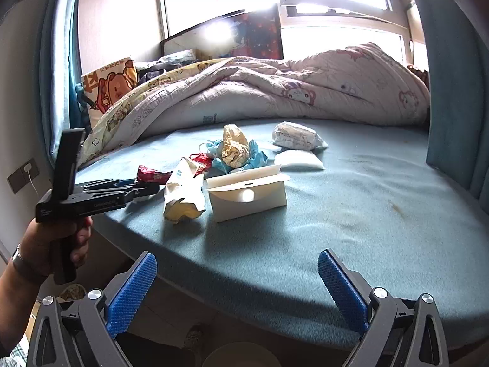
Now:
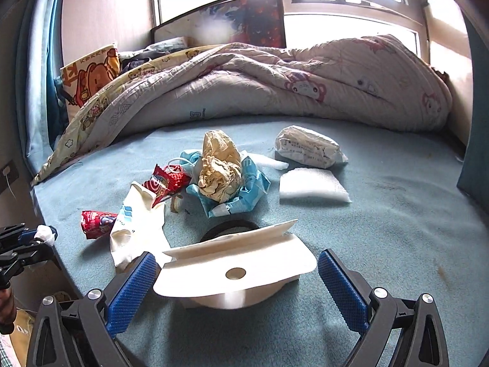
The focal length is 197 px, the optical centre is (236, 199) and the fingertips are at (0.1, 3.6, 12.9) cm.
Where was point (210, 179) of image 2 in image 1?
[230, 151]
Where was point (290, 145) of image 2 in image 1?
[282, 135]
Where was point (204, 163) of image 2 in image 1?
[225, 143]
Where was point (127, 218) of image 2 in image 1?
[178, 176]
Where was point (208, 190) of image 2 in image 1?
[228, 158]
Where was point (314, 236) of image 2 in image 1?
[297, 185]
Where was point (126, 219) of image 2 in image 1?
[177, 177]
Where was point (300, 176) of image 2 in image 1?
[288, 154]
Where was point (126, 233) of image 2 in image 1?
[177, 185]
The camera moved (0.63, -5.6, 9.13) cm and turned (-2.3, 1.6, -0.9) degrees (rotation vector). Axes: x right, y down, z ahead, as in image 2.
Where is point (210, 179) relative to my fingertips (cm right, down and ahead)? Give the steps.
Match in image 1: (230, 151)
Lens distortion: small
Corrected for the turn = (230, 151) rotated by (2.3, -1.6, 0.9) degrees = (225, 142)
Disparity in y = 142 - 179 = -37 px
Pixels from centre = 142 - 199 = -57 px
Depth = (focal length · move down - pixels from centre · move ahead) / disparity = (197 · (-5.6) - (-57) · 9.13) / (-37) = (-1103.2 - (-520.41)) / (-37) = -582.79 / (-37) = 15.8 cm
Right of the camera = (x - centre x) · depth / focal length = (210 - 236) · 15.8 / 197 = -2.1 cm
Down from the camera = (y - centre y) · depth / focal length = (179 - 199) · 15.8 / 197 = -1.6 cm
From the fingertips = (right, down, depth) - fingertips = (-2.1, -1.6, 15.8) - (0.1, 3.6, 12.9) = (-2.2, -5.2, 2.9) cm
Would closing now pinch that exact spot? no
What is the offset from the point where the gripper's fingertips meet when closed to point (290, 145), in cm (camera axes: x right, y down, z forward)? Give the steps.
Match in image 1: (282, 135)
Lens distortion: too large to triangulate
Depth ≈ 23.7 cm
Right of the camera ≈ 6.8 cm
Down from the camera ≈ -6.8 cm
From the fingertips = (right, down, depth) - fingertips = (6.8, -6.8, 23.7) - (0.1, 3.6, 12.9) = (6.7, -10.4, 10.8) cm
Would closing now pinch that exact spot? no
